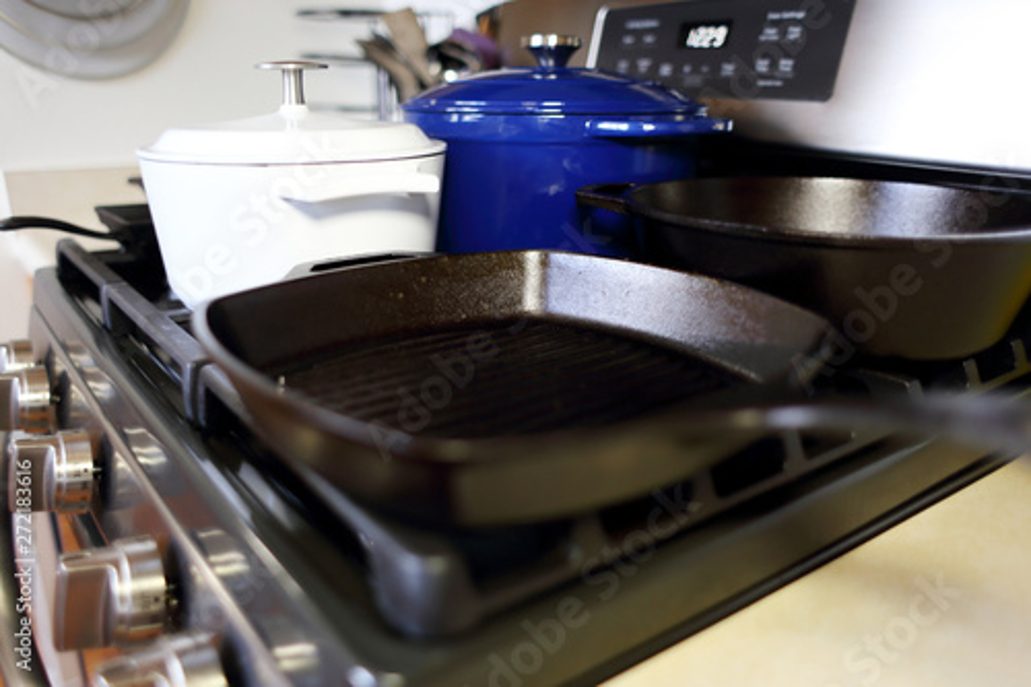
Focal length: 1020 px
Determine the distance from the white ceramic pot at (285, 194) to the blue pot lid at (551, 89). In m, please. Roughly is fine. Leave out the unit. 0.25
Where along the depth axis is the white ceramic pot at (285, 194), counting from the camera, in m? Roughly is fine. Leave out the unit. 0.71
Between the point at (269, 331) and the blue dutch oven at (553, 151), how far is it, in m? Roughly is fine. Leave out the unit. 0.32
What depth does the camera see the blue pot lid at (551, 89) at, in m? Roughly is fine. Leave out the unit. 0.83
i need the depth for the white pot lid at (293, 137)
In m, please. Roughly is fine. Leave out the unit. 0.73
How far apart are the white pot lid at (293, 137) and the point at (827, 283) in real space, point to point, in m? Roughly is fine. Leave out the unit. 0.38
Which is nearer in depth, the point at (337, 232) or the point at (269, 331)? point at (269, 331)
